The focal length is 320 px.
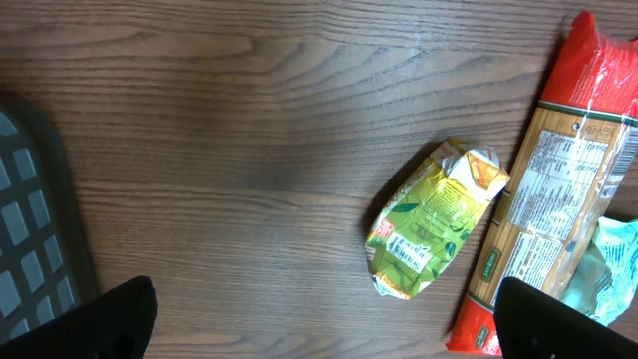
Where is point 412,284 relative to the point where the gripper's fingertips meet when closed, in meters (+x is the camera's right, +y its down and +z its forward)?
(0.075, 0.051, 0.168)

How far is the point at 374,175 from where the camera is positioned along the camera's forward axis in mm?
283

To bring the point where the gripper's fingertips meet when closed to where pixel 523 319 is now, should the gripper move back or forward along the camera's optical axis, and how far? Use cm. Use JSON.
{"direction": "back", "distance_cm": 1.9}

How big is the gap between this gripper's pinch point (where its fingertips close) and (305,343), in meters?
0.28

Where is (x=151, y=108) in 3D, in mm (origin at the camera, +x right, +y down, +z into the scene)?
(-139, -59, 263)

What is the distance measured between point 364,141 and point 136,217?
8.57 inches

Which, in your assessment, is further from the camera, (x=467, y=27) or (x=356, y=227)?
(x=356, y=227)

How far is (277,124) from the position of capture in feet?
0.88

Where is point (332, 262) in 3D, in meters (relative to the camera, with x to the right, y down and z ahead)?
(0.011, 0.079, 0.312)

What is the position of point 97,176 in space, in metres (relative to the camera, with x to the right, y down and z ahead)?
(-0.196, -0.004, 0.281)

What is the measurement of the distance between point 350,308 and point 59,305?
0.815 feet

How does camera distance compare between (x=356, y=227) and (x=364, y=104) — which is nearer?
(x=364, y=104)

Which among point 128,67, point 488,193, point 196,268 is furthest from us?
point 196,268

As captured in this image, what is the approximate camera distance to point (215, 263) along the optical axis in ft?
1.02

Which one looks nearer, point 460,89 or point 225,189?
point 460,89

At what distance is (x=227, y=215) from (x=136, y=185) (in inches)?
3.30

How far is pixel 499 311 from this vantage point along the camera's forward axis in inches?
3.43

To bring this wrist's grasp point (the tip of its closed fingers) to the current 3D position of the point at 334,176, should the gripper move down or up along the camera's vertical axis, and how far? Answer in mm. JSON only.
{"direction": "up", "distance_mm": 38}

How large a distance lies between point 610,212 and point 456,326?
180 millimetres

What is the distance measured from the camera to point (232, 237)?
0.991 ft

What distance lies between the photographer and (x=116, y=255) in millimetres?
307

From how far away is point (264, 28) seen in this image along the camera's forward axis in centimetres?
24.5

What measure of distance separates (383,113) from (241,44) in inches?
4.88

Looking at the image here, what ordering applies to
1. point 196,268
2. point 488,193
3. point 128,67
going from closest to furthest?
point 488,193, point 128,67, point 196,268

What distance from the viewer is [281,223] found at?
29.8 cm

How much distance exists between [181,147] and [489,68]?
26.0 cm

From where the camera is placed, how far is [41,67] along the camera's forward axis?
25.2 centimetres
